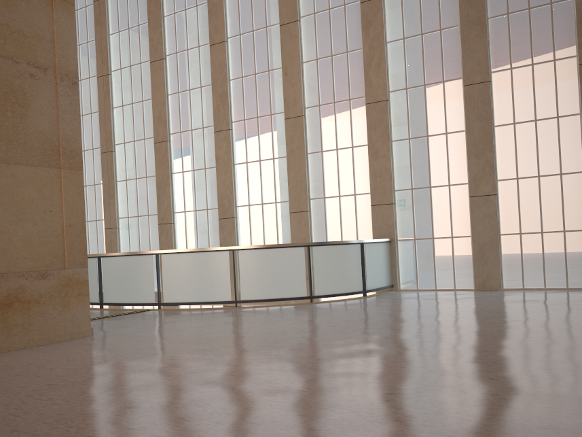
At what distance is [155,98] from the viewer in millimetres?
25878

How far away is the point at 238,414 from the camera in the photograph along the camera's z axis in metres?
5.99

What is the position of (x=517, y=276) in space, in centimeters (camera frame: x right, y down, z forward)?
(691, 179, 1852)

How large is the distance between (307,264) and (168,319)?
7.93 meters

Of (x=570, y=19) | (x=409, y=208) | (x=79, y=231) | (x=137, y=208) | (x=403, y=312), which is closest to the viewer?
(x=79, y=231)

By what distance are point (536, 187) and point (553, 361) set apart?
11.5 m

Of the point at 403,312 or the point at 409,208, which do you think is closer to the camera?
the point at 403,312

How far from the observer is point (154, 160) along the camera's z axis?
85.6ft

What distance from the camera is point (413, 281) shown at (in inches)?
793

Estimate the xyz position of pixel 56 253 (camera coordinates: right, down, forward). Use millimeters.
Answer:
(-4769, 702, 12023)

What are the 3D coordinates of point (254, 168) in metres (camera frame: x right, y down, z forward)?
(-1.43, -1.92, 23.44)

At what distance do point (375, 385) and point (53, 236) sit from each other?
25.7 ft

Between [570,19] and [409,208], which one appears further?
[409,208]

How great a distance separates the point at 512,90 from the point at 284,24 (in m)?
8.67

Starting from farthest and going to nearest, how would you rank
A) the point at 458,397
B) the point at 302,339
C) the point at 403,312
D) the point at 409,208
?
1. the point at 409,208
2. the point at 403,312
3. the point at 302,339
4. the point at 458,397

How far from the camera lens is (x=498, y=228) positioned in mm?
18697

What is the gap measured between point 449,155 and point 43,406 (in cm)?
1575

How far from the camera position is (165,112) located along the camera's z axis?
84.0 ft

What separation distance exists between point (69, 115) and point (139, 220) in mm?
14269

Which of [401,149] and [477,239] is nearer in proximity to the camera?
[477,239]

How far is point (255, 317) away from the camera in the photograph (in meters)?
14.5

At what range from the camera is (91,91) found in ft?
92.3

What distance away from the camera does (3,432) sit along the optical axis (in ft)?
18.7
